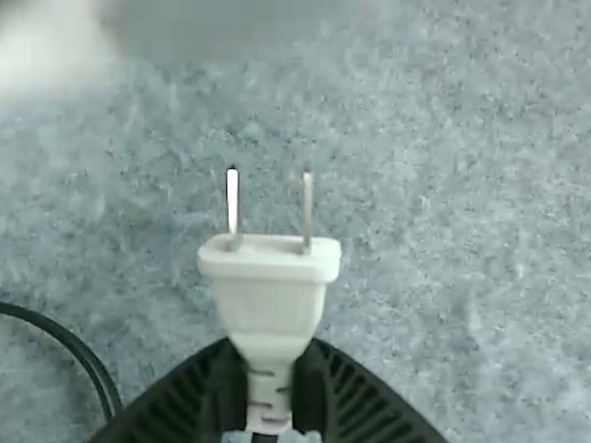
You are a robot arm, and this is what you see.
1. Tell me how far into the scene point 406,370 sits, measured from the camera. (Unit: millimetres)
204 mm
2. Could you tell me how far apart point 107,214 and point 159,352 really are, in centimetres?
5.4 cm
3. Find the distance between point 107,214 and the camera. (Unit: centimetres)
22.0 cm
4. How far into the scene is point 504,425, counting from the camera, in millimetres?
197 mm
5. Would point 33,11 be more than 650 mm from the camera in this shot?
no
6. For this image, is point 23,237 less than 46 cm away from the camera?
yes
